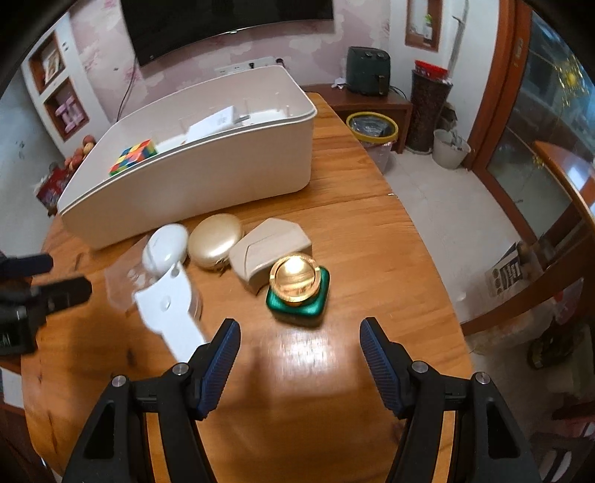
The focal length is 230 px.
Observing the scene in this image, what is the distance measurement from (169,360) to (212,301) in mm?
63

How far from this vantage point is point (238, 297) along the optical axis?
6.87 inches

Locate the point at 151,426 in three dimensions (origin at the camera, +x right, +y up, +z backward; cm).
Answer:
(-12.2, -13.3, -12.0)

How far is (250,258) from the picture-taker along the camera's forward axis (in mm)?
161

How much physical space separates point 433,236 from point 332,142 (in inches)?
35.55

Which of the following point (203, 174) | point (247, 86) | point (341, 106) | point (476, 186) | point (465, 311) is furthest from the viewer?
point (476, 186)

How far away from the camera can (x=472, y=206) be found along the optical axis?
1034 millimetres

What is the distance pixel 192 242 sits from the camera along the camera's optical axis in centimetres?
18.5

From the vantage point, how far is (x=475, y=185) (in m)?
1.112

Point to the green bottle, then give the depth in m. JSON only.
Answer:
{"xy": [298, 288], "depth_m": 0.130}

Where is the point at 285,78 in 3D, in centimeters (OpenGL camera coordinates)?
(-2.2, 25.6, -24.2)

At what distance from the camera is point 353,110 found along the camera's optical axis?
962 millimetres

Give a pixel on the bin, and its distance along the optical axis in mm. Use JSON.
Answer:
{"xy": [208, 186], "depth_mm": 184}

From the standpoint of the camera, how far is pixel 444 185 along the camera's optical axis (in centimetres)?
111.8

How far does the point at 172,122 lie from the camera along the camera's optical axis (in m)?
0.296

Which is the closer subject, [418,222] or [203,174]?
[203,174]

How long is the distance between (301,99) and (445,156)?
1.390 m

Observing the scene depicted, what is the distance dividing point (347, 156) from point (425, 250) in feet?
0.480

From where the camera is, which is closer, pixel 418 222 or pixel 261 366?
pixel 261 366
